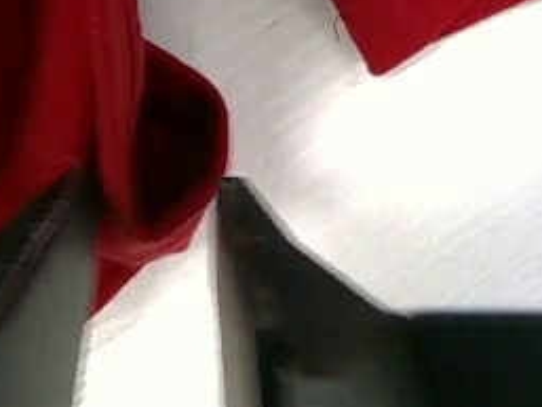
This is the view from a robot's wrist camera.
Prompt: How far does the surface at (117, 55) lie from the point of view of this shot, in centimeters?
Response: 12.5 centimeters.

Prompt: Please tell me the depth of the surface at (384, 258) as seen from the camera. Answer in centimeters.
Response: 21.5 centimeters.

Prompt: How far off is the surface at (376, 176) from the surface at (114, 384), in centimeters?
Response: 8.5 centimeters.

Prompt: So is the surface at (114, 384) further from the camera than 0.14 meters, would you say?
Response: Yep.

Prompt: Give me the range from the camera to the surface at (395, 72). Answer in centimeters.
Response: 20.4 centimeters.

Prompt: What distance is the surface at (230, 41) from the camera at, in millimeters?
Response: 199 millimeters.

